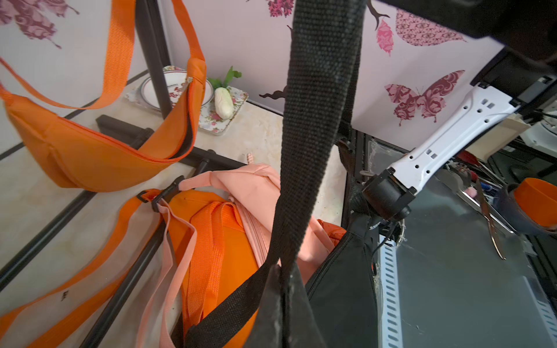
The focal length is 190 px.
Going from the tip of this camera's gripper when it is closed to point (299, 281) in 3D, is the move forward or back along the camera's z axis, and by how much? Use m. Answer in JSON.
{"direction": "back", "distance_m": 0.018}

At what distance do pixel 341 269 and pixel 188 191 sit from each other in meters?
0.31

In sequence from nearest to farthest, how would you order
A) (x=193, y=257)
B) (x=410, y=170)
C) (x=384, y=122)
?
(x=193, y=257) → (x=410, y=170) → (x=384, y=122)

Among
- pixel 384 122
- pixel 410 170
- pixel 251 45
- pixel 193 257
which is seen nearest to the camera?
pixel 193 257

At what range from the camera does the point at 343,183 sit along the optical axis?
0.54 metres

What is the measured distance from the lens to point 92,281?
1.011 ft

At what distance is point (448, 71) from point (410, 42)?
13.3cm

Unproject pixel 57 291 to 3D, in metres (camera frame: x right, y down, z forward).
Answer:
(-0.333, 0.174, 0.291)

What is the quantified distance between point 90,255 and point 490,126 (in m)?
0.69

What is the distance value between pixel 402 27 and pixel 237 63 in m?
0.50

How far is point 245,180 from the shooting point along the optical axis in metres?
0.36

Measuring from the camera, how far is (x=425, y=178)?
1.144 ft

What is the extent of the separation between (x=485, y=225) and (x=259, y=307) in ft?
2.53

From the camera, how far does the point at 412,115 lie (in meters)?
0.63

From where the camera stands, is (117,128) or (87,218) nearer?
(87,218)

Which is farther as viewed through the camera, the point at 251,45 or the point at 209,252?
the point at 251,45

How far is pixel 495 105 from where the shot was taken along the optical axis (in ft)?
1.00

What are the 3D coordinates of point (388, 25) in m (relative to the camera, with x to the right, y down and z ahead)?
(0.275, -0.338, 0.495)

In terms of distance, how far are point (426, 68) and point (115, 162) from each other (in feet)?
2.36

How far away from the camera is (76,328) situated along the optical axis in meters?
0.27

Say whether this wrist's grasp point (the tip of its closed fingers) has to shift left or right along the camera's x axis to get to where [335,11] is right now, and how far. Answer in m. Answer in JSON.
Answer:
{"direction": "right", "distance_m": 0.016}

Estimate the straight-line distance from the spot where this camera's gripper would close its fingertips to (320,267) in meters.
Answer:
0.22

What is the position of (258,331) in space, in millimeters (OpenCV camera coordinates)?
(-7, 48, 61)

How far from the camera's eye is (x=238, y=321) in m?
0.12

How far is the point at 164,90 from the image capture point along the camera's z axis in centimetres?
35.8

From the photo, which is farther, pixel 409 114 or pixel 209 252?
pixel 409 114

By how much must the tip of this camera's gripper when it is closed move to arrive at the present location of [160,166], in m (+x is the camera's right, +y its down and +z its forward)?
(-0.173, -0.051, 0.186)
